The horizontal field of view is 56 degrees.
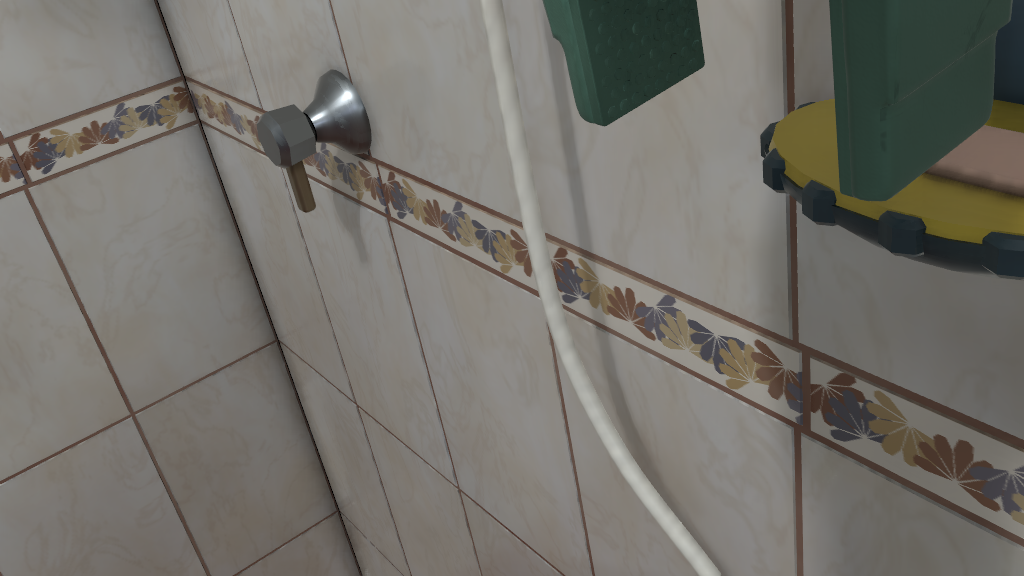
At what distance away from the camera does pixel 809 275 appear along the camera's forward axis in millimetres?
428

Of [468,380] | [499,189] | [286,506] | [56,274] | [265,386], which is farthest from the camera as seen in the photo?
[286,506]

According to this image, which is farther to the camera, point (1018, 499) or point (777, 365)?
point (777, 365)

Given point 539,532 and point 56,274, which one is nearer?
point 539,532

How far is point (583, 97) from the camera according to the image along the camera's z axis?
0.24m

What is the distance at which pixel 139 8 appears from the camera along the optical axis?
98.7 centimetres

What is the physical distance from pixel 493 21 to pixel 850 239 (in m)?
0.18

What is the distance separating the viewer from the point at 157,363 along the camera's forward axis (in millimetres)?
1125

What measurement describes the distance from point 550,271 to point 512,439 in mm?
308

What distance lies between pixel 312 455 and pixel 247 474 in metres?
0.09

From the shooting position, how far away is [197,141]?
1.07m

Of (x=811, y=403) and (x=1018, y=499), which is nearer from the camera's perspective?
(x=1018, y=499)

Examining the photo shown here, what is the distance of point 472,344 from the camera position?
0.75 m

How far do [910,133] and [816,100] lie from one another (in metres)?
0.21

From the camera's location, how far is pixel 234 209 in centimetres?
111.0

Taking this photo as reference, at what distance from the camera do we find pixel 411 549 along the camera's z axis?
1.15 m

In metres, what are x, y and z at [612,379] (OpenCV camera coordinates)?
(0.063, 0.058, 0.603)

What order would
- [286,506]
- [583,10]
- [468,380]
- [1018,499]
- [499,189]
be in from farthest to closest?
[286,506] > [468,380] > [499,189] > [1018,499] > [583,10]

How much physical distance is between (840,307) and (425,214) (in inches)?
14.32

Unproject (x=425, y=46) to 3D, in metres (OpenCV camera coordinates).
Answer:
(-0.055, -0.152, 0.604)

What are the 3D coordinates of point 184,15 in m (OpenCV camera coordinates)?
(-0.324, -0.269, 0.947)

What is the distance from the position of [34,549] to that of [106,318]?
0.29m

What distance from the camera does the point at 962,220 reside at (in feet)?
0.82
